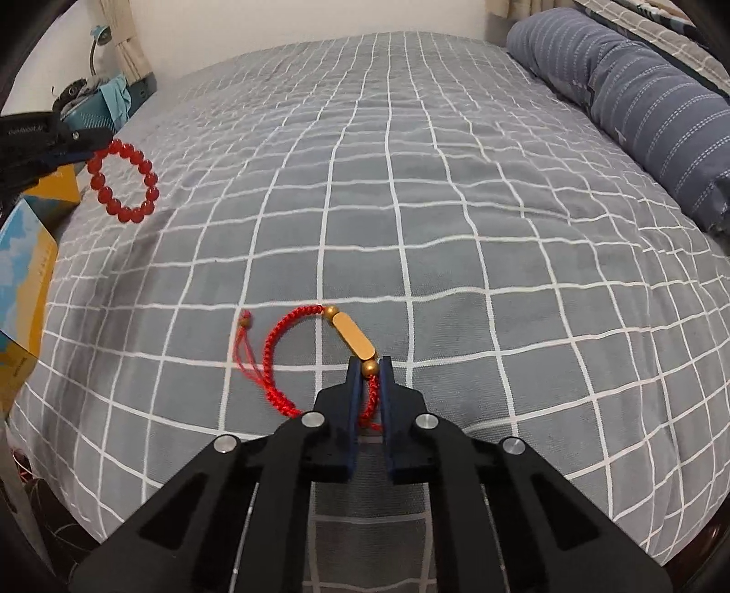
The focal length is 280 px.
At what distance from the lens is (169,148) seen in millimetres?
339

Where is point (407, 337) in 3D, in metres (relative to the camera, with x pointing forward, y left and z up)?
(0.137, -0.017, -0.020)

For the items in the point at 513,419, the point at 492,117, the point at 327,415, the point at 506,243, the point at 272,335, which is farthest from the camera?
the point at 492,117

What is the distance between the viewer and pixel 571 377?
0.116 m

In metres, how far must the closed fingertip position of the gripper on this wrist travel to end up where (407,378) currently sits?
0.015

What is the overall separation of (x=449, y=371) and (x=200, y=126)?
1.871 ft

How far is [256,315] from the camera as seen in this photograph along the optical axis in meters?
0.146

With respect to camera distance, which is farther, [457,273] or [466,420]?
[457,273]

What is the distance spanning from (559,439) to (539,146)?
1.010 ft

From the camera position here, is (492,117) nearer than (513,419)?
No

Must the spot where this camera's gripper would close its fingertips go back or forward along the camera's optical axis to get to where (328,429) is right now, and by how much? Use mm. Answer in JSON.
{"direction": "back", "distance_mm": 55}

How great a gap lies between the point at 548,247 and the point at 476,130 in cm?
19.5

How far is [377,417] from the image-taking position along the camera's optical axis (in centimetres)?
11.5

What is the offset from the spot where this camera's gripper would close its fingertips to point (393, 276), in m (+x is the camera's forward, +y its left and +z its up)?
(0.027, -0.010, 0.048)

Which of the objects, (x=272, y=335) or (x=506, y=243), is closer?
(x=272, y=335)

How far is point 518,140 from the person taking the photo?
0.259m

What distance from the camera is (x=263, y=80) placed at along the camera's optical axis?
54.6 cm

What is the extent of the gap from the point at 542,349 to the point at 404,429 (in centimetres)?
9.6

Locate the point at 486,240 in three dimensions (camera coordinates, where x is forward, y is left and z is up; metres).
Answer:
(0.167, -0.072, 0.036)

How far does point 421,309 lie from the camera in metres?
0.145

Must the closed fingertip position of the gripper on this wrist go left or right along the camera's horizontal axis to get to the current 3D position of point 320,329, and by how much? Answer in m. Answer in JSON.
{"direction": "left", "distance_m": 0.028}

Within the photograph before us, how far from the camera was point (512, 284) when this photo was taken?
5.91 inches

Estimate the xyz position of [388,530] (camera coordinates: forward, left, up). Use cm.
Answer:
(8.5, -0.6, -9.4)

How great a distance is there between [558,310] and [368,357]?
11.3cm

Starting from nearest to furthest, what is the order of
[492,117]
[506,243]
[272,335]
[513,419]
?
1. [513,419]
2. [272,335]
3. [506,243]
4. [492,117]

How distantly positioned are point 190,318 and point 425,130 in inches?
11.31

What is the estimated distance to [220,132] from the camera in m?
0.336
